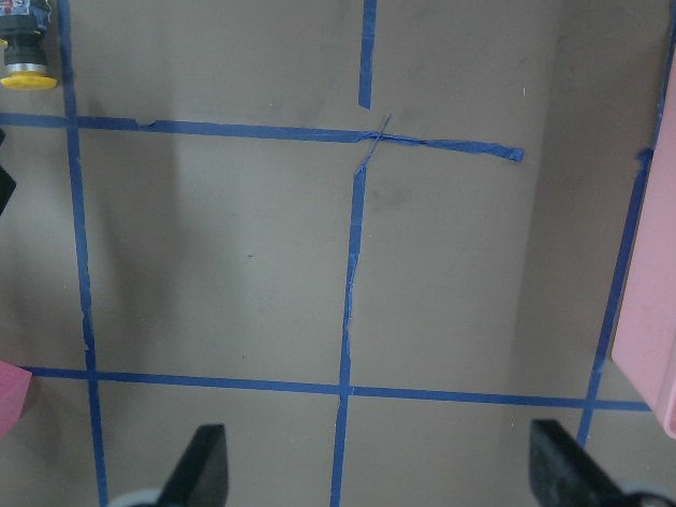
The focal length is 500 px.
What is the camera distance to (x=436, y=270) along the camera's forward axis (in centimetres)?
44.3

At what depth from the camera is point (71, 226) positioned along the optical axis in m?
0.438

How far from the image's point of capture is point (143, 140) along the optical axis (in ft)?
1.368

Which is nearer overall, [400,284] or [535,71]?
[535,71]

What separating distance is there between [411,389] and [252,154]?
262 mm

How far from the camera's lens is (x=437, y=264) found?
1.450ft

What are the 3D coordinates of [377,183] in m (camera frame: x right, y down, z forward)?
(0.033, -0.060, 0.423)

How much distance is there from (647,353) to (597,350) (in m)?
0.064

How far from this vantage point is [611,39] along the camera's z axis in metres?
0.390

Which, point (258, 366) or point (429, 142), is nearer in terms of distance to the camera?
point (429, 142)

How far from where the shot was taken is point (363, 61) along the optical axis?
39.8cm

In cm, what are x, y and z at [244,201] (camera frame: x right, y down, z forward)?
(-8.1, -4.5, 43.0)

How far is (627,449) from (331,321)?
321 millimetres

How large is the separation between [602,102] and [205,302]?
0.378 m

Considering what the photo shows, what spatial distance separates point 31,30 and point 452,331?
1.380ft

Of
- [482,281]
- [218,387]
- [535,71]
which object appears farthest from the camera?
[218,387]

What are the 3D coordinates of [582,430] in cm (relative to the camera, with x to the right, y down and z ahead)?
(23.7, 17.2, 48.4)

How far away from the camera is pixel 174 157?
42.0 centimetres

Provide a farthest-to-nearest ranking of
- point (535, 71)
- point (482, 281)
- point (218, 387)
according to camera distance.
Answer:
point (218, 387) → point (482, 281) → point (535, 71)

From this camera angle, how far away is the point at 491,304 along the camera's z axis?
17.75 inches

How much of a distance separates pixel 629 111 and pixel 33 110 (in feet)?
1.606

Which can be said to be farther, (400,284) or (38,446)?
(38,446)

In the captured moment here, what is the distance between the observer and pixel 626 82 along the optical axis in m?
0.398
